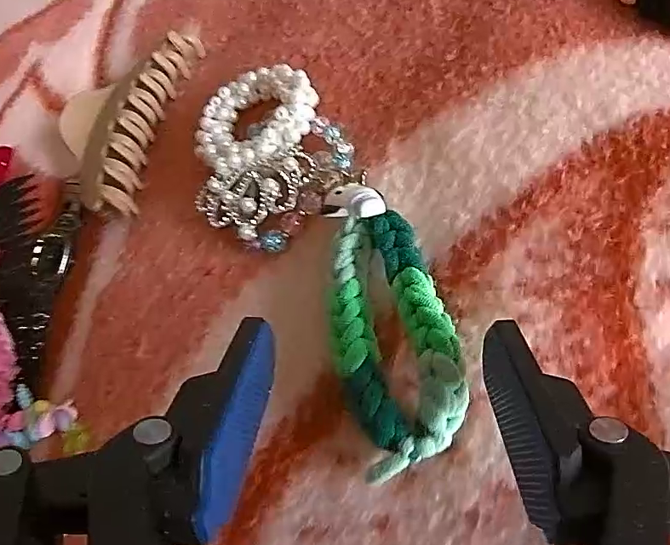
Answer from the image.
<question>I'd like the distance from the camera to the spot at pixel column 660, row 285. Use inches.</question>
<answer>5.1</answer>
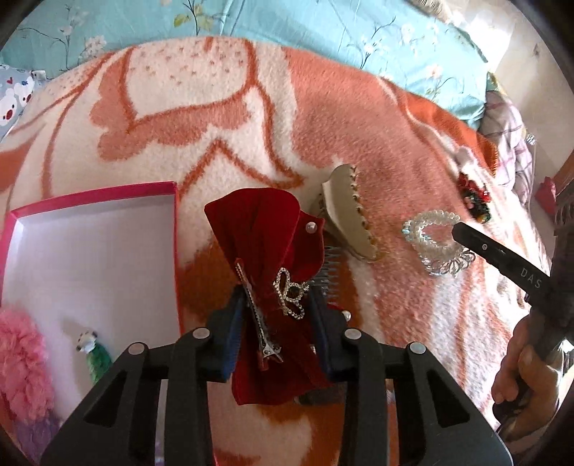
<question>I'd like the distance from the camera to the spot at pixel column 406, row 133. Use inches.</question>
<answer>12.2</answer>
